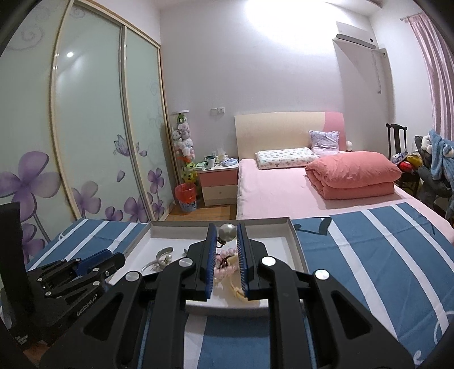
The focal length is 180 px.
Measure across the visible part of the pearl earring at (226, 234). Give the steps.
Actual size ≈ 1.6 cm
Edge pixels: (225, 244), (228, 223)
Apparent size = √((228 − 225)² + (244 − 223)²) = 21 px
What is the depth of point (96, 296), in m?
0.08
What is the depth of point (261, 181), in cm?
147.4
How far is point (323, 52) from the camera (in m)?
1.62
